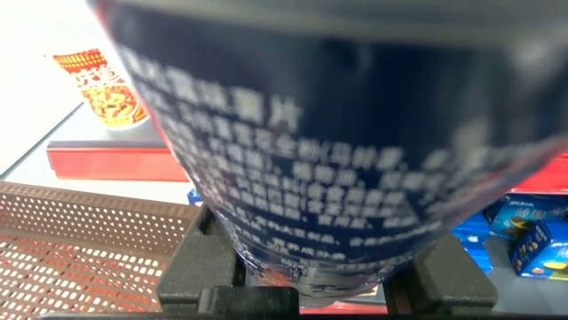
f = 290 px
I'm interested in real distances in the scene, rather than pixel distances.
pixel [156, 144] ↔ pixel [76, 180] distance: 151 millimetres
